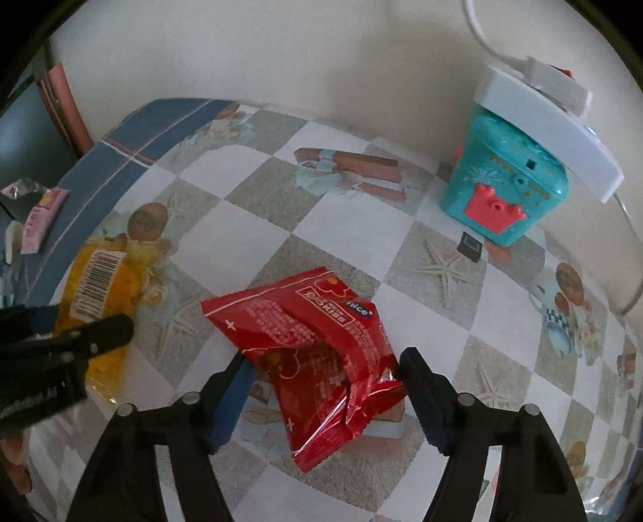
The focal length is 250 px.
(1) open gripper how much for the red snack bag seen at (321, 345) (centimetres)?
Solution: 5.7 centimeters
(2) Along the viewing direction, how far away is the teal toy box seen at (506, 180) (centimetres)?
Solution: 11.1 centimeters
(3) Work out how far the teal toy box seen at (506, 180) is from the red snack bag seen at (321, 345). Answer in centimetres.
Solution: 14.2 centimeters
